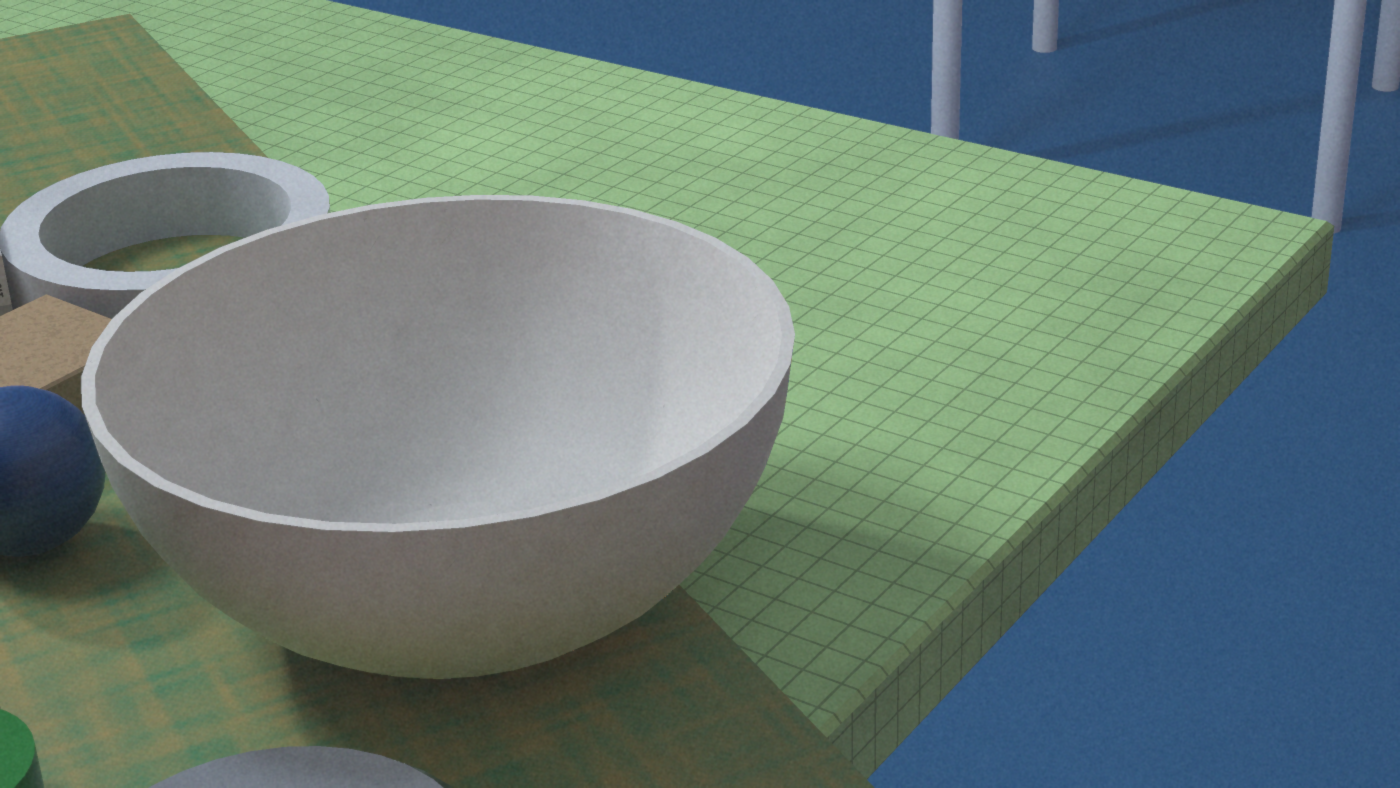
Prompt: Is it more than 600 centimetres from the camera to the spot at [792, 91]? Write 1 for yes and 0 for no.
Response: 0

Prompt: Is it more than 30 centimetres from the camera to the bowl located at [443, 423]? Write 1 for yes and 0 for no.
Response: 1

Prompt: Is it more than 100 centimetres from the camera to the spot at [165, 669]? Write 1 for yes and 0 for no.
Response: 0

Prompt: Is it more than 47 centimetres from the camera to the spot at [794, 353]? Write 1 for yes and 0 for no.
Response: 1

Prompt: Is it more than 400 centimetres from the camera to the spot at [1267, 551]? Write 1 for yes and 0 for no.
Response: 0

